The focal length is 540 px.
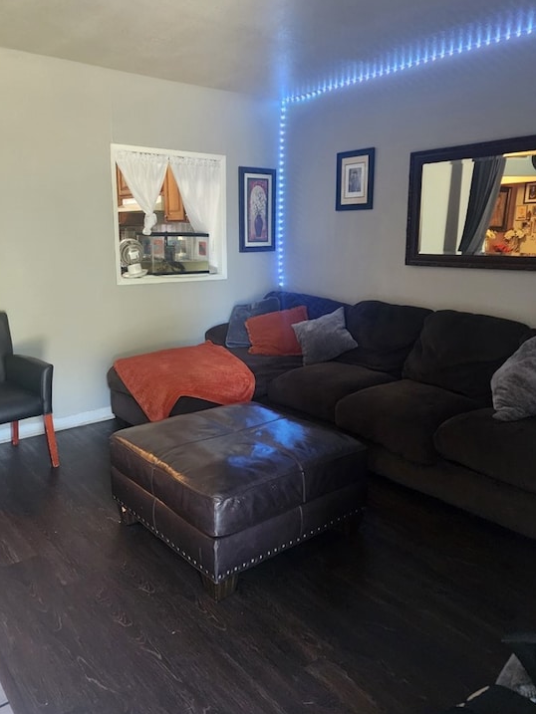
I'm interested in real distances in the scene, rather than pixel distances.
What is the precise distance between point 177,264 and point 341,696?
135 inches

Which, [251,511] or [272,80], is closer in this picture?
[251,511]

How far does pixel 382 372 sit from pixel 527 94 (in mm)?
1864

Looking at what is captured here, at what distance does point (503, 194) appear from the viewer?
3.22 m

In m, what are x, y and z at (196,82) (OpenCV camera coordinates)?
(-0.54, -2.09, 3.98)

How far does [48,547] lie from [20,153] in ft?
7.95

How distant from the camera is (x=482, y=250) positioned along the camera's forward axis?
11.1ft

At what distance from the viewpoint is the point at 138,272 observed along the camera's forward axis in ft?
13.6

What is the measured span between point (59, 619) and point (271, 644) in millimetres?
779

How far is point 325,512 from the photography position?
2.33m

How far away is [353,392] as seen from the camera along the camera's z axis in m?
3.18

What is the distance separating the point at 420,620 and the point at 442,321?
1933 millimetres

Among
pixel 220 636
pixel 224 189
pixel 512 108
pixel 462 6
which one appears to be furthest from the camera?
pixel 224 189

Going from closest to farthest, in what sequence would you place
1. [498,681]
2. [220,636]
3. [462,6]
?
[498,681]
[220,636]
[462,6]

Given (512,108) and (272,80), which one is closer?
(512,108)

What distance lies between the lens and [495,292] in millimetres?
3387

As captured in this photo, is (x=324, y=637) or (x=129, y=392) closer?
(x=324, y=637)

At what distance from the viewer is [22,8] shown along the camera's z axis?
8.63 feet

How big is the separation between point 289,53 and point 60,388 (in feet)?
8.97

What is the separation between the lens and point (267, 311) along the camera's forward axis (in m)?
4.43

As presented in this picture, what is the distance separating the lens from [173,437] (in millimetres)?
2438

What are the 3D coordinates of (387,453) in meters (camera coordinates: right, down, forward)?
(0.65, 0.52, 2.95)

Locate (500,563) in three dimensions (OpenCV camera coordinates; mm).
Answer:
(991, 876, 2339)
